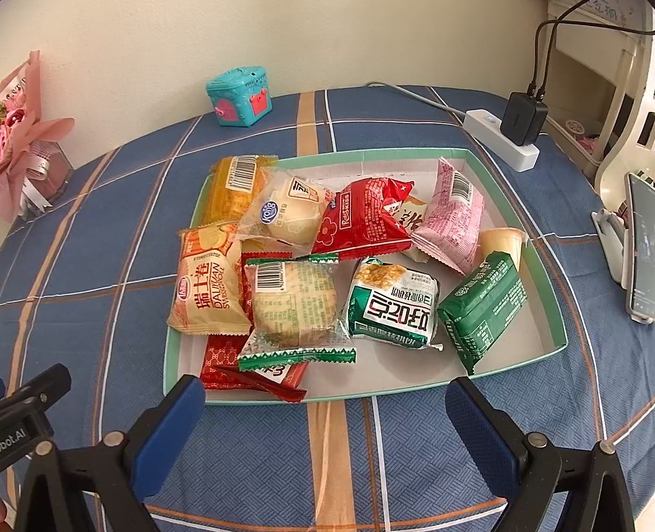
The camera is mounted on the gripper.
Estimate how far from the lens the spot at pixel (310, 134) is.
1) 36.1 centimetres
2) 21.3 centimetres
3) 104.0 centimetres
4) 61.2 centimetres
1) 36.1 centimetres

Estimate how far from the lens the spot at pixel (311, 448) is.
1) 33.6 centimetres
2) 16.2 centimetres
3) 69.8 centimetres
2) 16.2 centimetres

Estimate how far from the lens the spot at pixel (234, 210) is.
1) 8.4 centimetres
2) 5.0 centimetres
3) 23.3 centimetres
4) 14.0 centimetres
3) 23.3 centimetres

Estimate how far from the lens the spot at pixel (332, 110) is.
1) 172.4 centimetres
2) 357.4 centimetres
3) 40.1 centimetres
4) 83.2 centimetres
3) 40.1 centimetres

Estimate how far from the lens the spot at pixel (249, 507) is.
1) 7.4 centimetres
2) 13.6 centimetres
2) 13.6 centimetres

